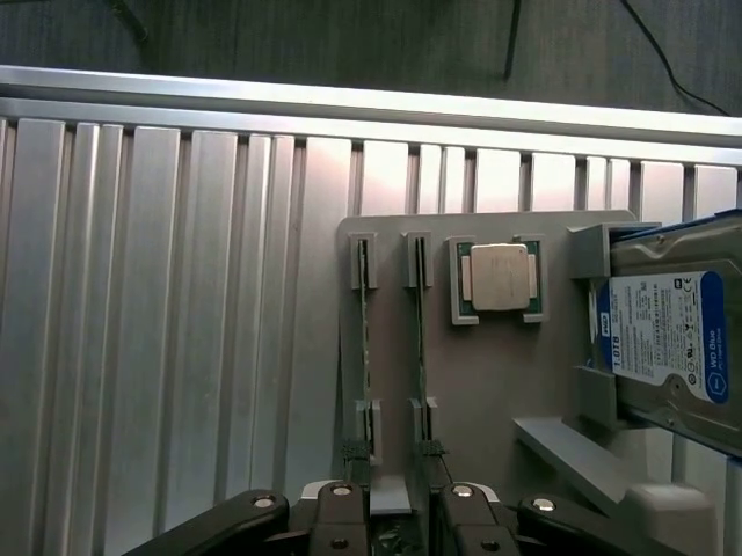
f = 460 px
What depth would a depth sensor at the camera report for the hard drive? In centimeters, please. Tell me briefly. Roughly 22.9 cm.
What's the actual width across the square silver processor at pixel (501, 277)? In centimeters, please. Tell me briefly. Best guess: 3.8 cm.
